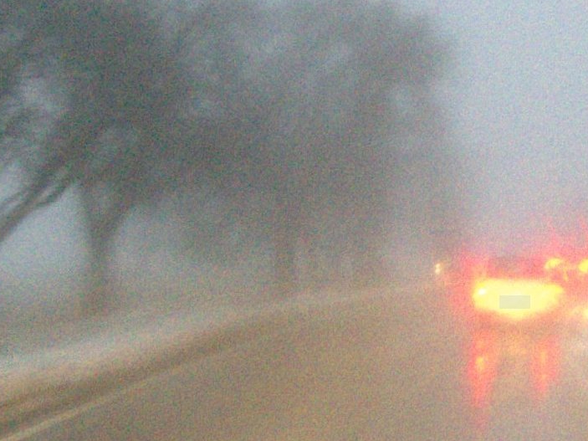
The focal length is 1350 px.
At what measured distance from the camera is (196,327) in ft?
73.2

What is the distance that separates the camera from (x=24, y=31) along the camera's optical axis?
20.4 m

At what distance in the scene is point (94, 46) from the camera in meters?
21.4

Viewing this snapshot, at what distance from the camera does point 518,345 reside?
2573 centimetres

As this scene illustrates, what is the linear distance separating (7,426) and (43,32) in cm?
985

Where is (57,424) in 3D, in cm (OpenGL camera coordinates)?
(-194, -161, -1142)

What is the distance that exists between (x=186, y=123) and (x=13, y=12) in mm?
3171

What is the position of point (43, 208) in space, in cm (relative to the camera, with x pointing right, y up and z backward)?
(-445, 19, -2495)

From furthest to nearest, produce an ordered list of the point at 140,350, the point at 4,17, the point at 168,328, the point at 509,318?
the point at 509,318
the point at 168,328
the point at 4,17
the point at 140,350

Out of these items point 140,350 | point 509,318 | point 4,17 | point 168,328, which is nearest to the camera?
point 140,350

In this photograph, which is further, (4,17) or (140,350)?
(4,17)

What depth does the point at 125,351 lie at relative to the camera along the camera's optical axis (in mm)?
17864

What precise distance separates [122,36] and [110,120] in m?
1.40

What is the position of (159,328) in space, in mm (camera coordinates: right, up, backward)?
(-2205, -1704, -22694)

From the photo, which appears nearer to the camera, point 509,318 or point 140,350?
point 140,350

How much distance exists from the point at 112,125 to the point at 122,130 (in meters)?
0.85

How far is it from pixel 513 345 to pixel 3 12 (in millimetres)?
11044

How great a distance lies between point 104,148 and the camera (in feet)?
70.3

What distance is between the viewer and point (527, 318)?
25693 millimetres

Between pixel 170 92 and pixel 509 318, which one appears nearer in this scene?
pixel 170 92

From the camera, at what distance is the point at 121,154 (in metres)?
21.4

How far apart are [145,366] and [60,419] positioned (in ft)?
17.1

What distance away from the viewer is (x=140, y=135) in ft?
71.1
